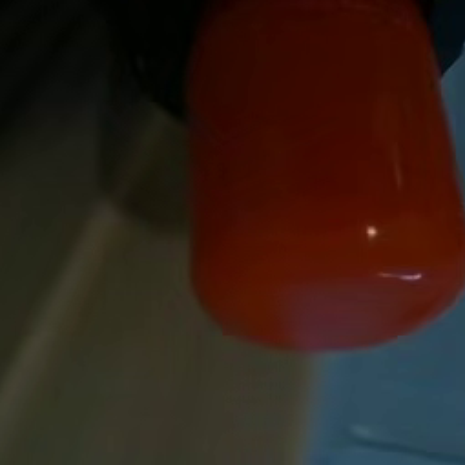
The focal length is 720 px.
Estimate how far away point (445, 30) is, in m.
0.08
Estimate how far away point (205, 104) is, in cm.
6.5
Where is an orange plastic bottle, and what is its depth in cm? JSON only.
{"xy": [325, 197], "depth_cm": 5.8}
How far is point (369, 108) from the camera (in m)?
0.06
